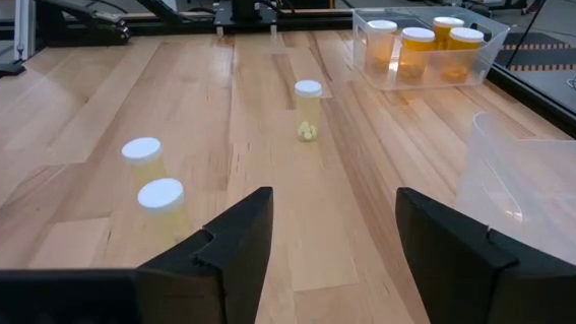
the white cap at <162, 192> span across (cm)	3
